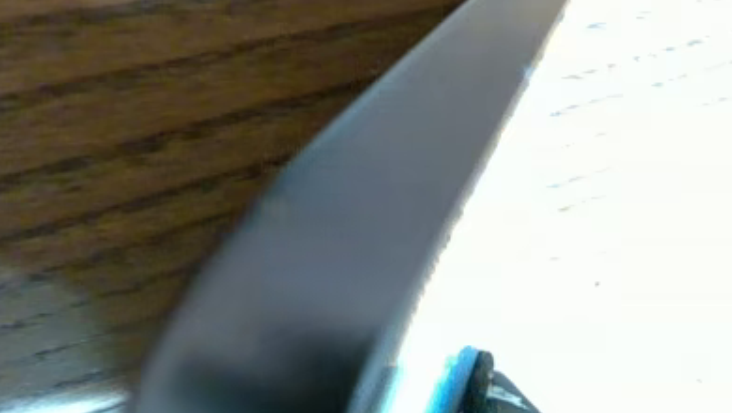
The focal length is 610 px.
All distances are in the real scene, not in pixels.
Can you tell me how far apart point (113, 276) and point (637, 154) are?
0.292 feet

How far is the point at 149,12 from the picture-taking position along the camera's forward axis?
0.199ft

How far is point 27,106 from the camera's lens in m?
0.061

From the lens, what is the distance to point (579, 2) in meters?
0.083

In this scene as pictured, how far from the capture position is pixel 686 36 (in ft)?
0.319

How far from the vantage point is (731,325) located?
0.178 m

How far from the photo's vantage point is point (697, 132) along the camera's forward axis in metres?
0.114

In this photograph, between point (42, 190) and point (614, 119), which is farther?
point (614, 119)

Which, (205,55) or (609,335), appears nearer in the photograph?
(205,55)

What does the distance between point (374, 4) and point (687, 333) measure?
14.3 centimetres

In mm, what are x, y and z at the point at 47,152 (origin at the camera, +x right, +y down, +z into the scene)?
(-33, -6, 64)

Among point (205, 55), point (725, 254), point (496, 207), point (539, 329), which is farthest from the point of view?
point (725, 254)

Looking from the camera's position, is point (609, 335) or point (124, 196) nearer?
point (124, 196)

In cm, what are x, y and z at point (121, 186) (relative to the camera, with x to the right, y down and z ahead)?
(-2.8, -0.2, 7.0)

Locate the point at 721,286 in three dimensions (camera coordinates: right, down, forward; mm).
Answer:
(94, 21, 159)

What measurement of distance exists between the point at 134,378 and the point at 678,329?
0.139 m

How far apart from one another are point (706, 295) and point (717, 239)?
2.2 centimetres

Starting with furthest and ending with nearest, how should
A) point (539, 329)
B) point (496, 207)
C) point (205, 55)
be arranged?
1. point (539, 329)
2. point (496, 207)
3. point (205, 55)

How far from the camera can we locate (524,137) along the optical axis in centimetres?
9.4

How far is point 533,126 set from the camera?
93 mm

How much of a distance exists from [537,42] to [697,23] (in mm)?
53

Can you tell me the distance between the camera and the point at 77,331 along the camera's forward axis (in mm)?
79

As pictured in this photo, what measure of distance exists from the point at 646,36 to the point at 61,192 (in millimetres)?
85
